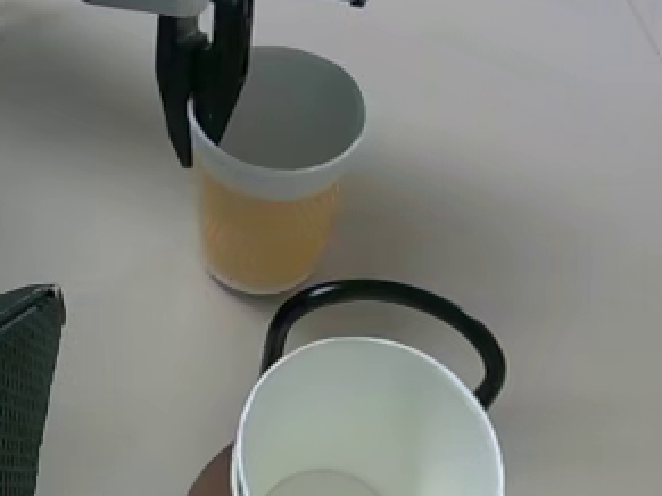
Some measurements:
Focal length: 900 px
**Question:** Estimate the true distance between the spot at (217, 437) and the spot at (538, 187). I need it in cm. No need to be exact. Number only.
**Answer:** 20

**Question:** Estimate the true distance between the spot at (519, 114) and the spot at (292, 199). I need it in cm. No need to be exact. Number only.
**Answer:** 19

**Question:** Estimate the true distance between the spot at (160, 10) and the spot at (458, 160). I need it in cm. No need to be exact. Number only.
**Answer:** 23

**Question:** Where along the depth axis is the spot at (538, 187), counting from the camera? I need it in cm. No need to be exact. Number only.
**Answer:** 44

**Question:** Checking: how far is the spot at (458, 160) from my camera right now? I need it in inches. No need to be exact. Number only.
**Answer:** 18

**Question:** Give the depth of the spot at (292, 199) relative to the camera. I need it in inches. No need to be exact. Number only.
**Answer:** 13

